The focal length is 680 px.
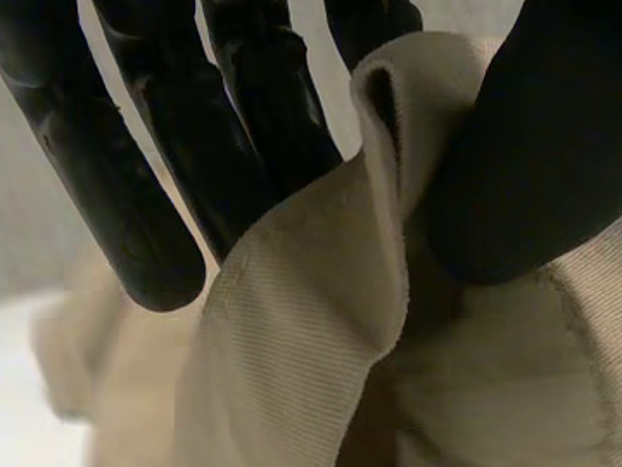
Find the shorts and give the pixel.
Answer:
(514, 445)

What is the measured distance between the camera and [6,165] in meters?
0.689

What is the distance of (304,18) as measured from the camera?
70.9cm

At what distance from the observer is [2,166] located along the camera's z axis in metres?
0.689

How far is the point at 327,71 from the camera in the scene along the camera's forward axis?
28.63 inches

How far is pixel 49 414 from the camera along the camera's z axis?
0.471 m

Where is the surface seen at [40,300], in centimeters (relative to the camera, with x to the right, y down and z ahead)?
(-27.6, 6.9, 70.1)

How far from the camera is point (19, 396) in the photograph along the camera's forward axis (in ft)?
1.656

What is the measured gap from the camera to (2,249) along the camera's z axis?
0.707 metres

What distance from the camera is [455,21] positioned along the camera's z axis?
29.11 inches
